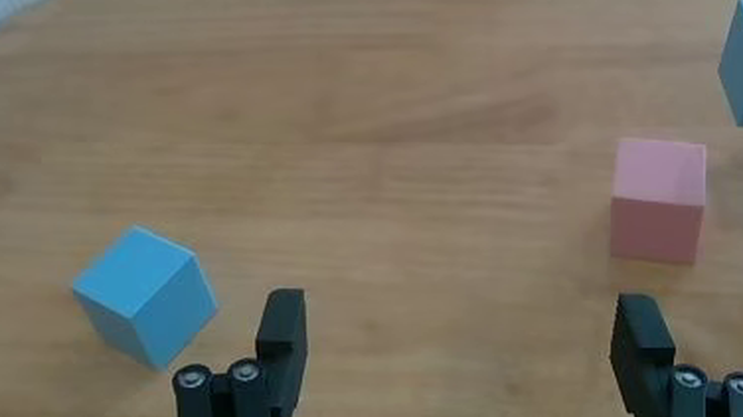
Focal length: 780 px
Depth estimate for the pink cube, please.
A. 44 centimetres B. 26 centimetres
B.
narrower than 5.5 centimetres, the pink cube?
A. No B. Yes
B.
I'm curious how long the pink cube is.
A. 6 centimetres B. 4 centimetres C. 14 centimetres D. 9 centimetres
B.
